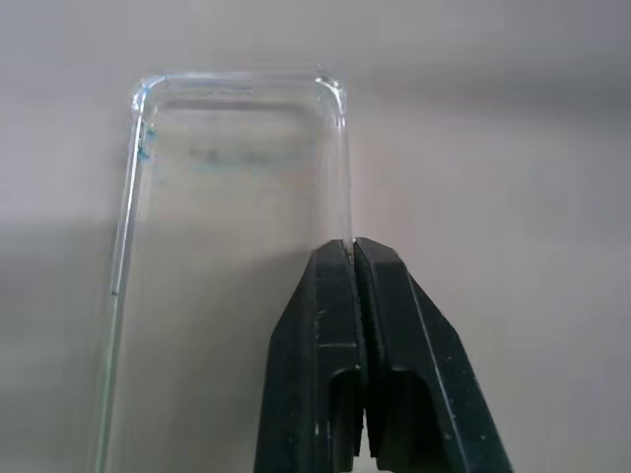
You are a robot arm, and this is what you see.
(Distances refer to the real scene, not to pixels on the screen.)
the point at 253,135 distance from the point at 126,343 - 7.2 centimetres
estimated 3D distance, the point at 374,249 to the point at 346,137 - 5.0 centimetres
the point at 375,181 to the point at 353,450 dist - 7.5 centimetres
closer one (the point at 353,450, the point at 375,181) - The point at 353,450
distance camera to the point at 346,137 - 12.2 centimetres
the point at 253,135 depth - 12.5 centimetres
